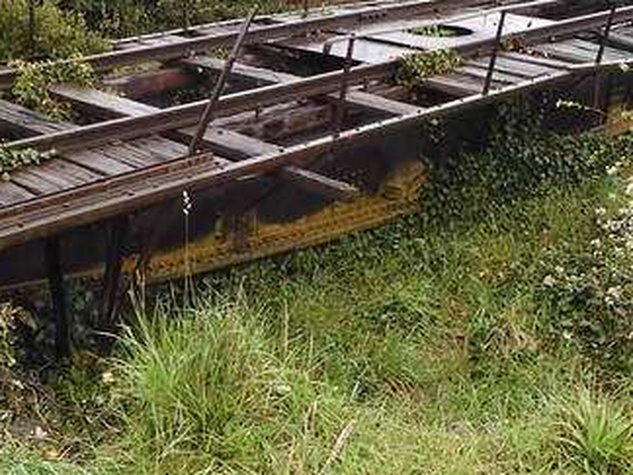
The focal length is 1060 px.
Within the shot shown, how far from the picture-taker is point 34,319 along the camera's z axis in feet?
17.9

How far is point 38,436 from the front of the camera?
391 cm

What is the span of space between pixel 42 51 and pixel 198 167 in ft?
11.0

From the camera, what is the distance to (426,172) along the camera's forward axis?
814cm

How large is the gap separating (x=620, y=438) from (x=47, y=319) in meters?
2.94

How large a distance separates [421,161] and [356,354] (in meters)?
2.23

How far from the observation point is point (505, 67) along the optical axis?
885 cm

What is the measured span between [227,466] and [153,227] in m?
2.53

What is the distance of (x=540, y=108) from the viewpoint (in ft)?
29.2

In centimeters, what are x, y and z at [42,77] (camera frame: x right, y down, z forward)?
(-188, -109, 710)

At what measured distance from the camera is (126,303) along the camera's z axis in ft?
19.6

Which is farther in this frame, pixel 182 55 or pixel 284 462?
pixel 182 55

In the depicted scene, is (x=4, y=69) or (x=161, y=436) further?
(x=4, y=69)

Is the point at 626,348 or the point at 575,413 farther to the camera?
the point at 626,348

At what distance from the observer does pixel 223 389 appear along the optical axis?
3.88 m

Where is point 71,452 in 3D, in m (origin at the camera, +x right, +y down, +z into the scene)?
(-0.91, 0.79, 4.00)

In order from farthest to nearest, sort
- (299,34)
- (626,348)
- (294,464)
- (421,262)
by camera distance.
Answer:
(299,34), (421,262), (626,348), (294,464)

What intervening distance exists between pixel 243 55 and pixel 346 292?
264 cm

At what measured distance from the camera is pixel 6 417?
402 centimetres

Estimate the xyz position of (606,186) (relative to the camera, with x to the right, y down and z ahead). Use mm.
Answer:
(2394, -435, 9016)

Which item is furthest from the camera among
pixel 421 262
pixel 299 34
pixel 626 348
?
pixel 299 34

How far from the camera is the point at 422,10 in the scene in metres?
10.9

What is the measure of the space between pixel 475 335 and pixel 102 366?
2.39 m
